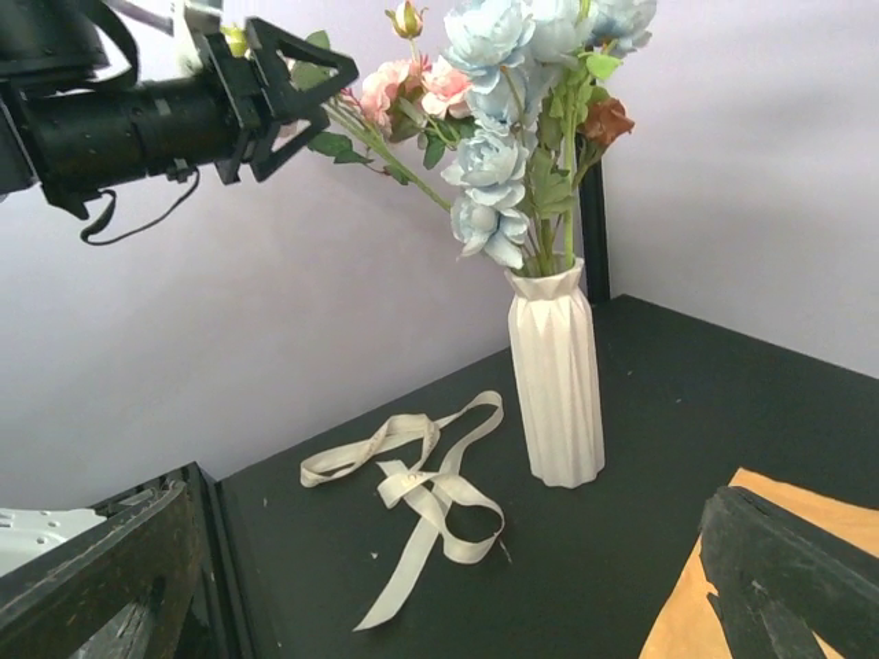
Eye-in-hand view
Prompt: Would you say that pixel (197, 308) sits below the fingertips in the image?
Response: no

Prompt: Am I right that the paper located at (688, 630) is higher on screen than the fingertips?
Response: no

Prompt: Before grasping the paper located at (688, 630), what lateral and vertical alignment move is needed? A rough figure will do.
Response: 19cm to the right, 31cm down

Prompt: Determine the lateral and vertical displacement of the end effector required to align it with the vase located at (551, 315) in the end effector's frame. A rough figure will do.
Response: 10cm to the right, 13cm down

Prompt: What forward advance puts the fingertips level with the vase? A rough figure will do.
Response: ~37cm

